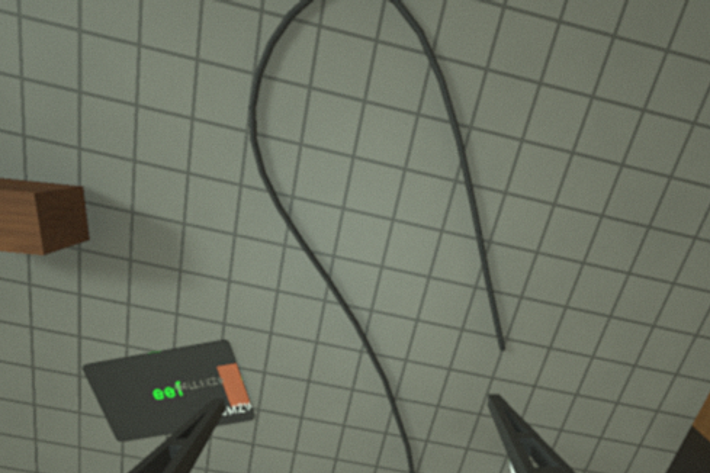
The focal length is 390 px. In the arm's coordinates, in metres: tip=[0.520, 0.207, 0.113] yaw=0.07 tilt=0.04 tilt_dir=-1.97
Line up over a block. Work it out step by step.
Block: pixel (2, 214)
Going straight down, the gripper lands at: (364, 335)
Error right in the picture ~ -0.151 m
Error up in the picture ~ 0.072 m
Picture right, in the arm's axes = (cos(yaw), sin(yaw)) = (cos(0.07), sin(0.07)) = (0.998, 0.070)
Picture up, in the arm's axes = (-sin(yaw), cos(yaw)) = (-0.070, 0.998)
Move = error right * picture right + error up * picture up = -0.151 * (0.998, 0.070) + 0.072 * (-0.070, 0.998) = (-0.156, 0.061) m
Target = tip + move = (0.520, 0.207) + (-0.156, 0.061) = (0.364, 0.268) m
Distance to move = sqrt((-0.156)**2 + 0.061**2) = 0.168 m
Lined up to begin with (within 0.02 m)? 0.168 >= 0.02, so no
